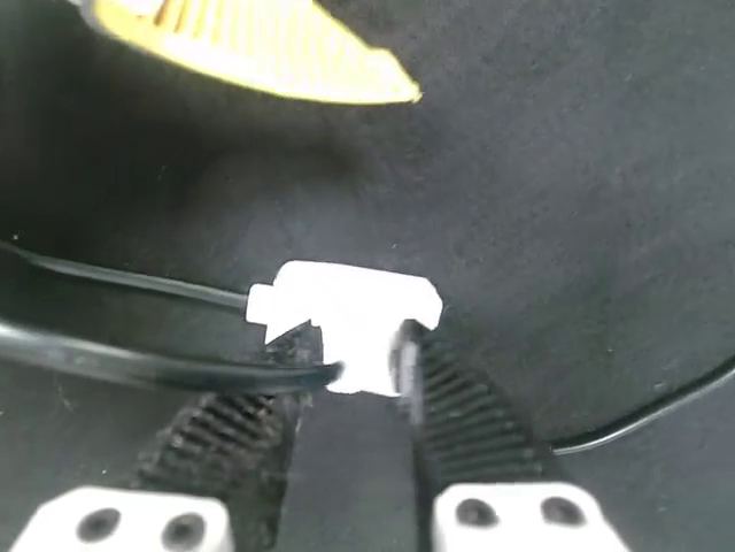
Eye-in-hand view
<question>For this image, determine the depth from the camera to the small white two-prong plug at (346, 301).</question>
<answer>Approximately 142 millimetres</answer>
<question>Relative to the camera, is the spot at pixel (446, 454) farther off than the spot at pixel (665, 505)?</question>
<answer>No</answer>
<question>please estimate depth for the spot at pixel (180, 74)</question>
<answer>Approximately 148 millimetres</answer>
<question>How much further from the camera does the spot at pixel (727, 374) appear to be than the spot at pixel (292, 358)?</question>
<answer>Approximately 66 millimetres</answer>
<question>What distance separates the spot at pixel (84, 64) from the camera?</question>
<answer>Approximately 146 millimetres</answer>
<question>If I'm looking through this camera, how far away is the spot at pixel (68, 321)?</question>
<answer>Approximately 167 millimetres</answer>
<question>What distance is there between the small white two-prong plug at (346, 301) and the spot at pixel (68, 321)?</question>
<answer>Approximately 93 millimetres</answer>
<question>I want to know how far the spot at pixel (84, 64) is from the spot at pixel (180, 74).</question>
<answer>Approximately 26 millimetres</answer>
